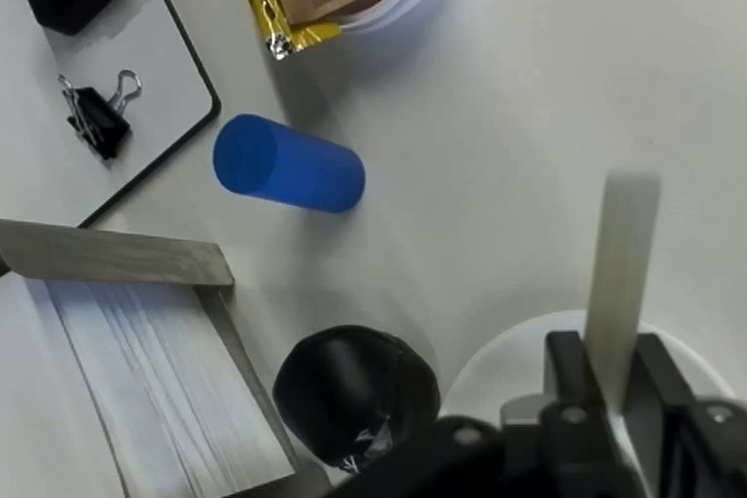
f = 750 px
**vertically in the picture, does the blue cylinder go down or up to reach the napkin holder near (118, 258)?**
down

**If the camera stays put, does the napkin holder near (118, 258) need to go right or left to end up horizontally centred?**
right

**Does the blue cylinder come in wider than 60mm?**
Nope

**To get to the blue cylinder, must the napkin holder near (118, 258) move right or left in the picture?**
right

